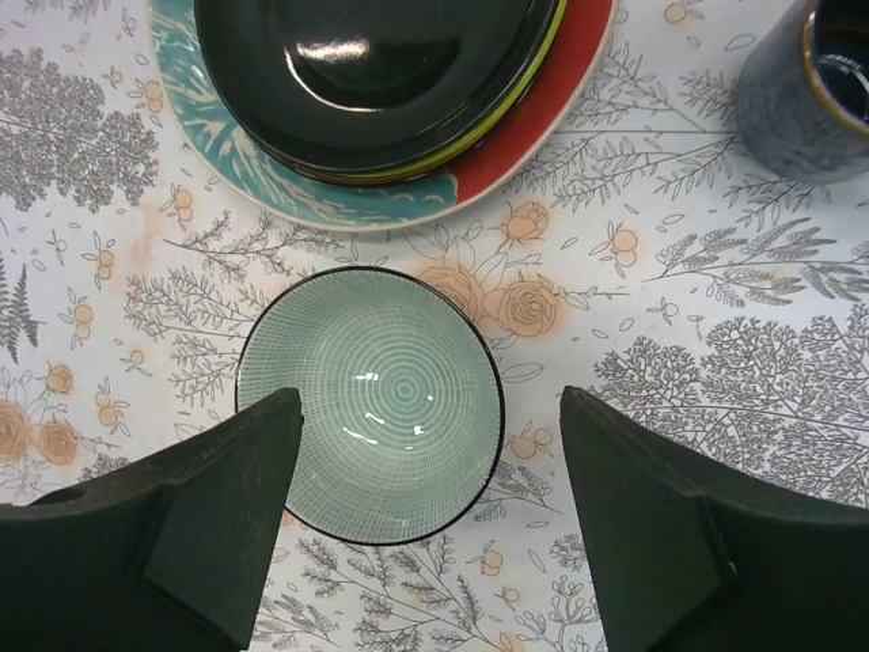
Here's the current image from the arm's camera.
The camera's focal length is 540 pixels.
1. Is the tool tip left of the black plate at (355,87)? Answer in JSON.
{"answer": false}
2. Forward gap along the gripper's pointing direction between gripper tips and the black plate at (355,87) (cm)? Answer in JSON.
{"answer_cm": 12.5}
